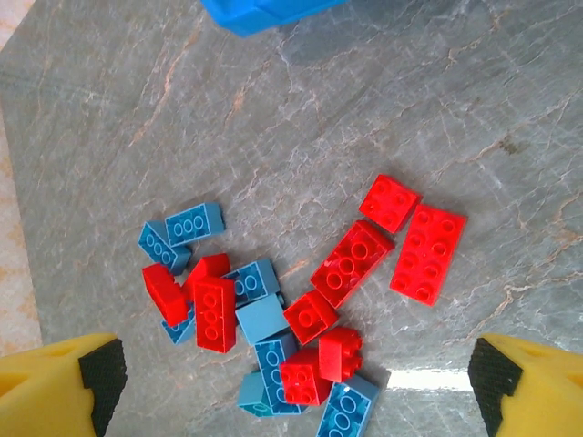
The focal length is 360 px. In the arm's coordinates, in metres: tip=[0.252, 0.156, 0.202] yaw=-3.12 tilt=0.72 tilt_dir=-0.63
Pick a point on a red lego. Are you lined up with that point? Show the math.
Red lego: pixel (434, 234)
Going straight down, the gripper lands at: (443, 260)
Error right in the image ≈ -0.008 m
Error up in the image ≈ 0.016 m
Image right, in the arm's axes = (cos(yaw), sin(yaw)) = (cos(-3.12), sin(-3.12)) = (-1.000, -0.022)
Image up, in the arm's axes = (-sin(yaw), cos(yaw)) = (0.022, -1.000)
Move = error right · image right + error up · image up = -0.008 · (-1.000, -0.022) + 0.016 · (0.022, -1.000) = (0.008, -0.016) m
Target = tip + move = (0.252, 0.156) + (0.008, -0.016) = (0.260, 0.140) m
Length of the move = √(0.008² + (-0.016)²) = 0.018 m
Lined up (within 0.02 m)? 0.018 < 0.02, so yes
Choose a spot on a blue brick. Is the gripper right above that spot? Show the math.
Blue brick: pixel (352, 398)
Going straight down, the gripper lands at: (443, 260)
Error right in the image ≈ -0.062 m
Error up in the image ≈ -0.112 m
Image right, in the arm's axes = (cos(yaw), sin(yaw)) = (cos(-3.12), sin(-3.12)) = (-1.000, -0.022)
Image up, in the arm's axes = (-sin(yaw), cos(yaw)) = (0.022, -1.000)
Move = error right · image right + error up · image up = -0.062 · (-1.000, -0.022) + (-0.112) · (0.022, -1.000) = (0.060, 0.113) m
Target = tip + move = (0.252, 0.156) + (0.060, 0.113) = (0.312, 0.269) m
Length of the move = √(0.060² + 0.113²) = 0.128 m
Lined up (within 0.02 m)? 0.128 ≥ 0.02, so no
